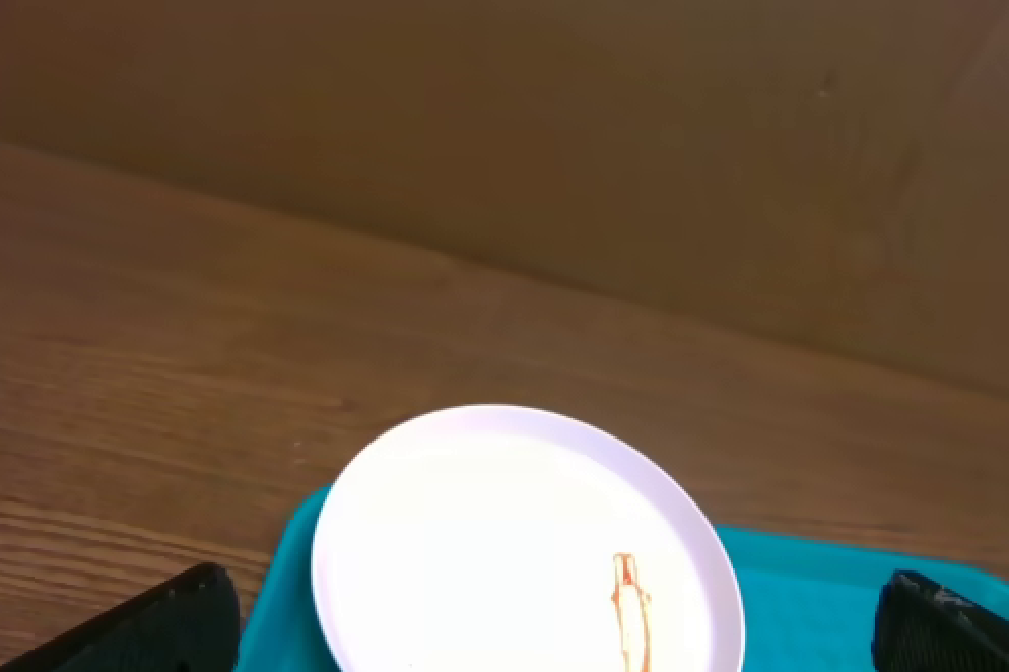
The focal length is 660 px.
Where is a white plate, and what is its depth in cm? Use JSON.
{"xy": [488, 506], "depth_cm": 32.5}
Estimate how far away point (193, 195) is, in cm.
56.9
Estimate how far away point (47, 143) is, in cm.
57.2
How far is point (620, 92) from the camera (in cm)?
52.4
